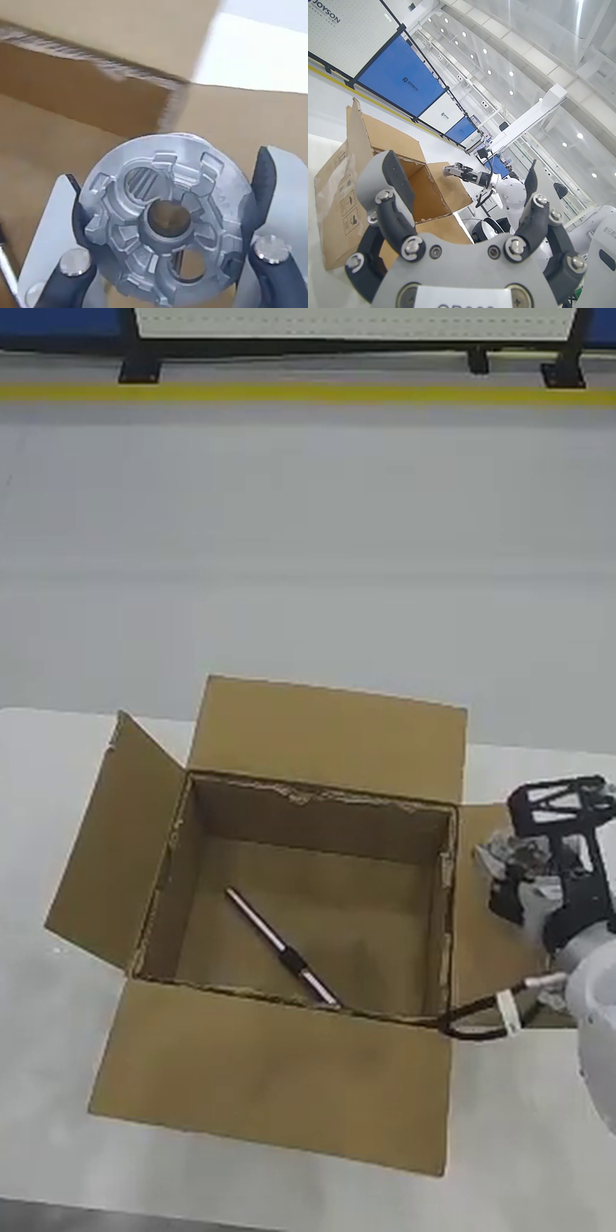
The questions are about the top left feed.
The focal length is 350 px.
**Question:** Quick check: the metal hub located at (x=121, y=190) wider than 10 cm? Return a boolean.
**Answer:** False

